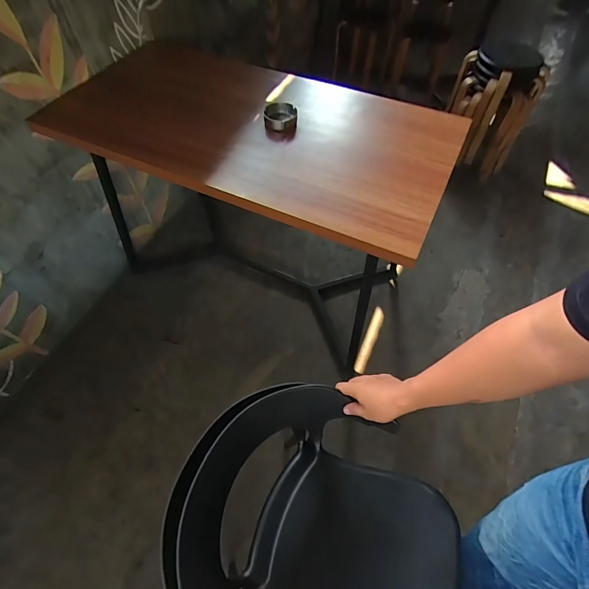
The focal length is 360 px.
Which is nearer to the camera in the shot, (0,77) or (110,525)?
(0,77)

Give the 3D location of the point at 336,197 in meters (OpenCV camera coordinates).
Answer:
(0.105, -0.244, 0.902)

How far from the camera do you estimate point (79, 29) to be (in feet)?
3.940

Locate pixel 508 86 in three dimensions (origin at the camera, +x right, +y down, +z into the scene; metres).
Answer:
(1.073, -1.044, 1.810)

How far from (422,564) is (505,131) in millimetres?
2095

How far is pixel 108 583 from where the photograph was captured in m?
1.084

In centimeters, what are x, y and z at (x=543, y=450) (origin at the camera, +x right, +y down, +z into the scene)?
(86.4, 54.1, 124.6)

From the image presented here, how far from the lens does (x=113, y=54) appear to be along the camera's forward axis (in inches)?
50.70

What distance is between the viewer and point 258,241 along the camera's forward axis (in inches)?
69.07

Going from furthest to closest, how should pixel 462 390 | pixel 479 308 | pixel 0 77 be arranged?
pixel 479 308, pixel 0 77, pixel 462 390

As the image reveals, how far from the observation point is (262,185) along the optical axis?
0.903 meters

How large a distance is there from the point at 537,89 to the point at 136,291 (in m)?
2.312

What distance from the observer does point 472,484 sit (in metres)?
1.215

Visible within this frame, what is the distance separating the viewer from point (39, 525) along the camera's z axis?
1163 mm

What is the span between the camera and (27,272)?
1296 millimetres

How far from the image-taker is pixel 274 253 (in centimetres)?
178.1

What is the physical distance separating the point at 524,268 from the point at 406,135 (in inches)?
44.22

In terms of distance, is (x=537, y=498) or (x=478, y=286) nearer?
(x=537, y=498)

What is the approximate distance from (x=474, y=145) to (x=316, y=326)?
1.394 m

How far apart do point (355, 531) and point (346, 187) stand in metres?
0.780

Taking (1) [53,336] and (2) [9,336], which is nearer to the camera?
(2) [9,336]

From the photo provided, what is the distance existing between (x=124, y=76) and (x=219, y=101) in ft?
1.443

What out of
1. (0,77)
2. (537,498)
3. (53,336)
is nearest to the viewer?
(537,498)
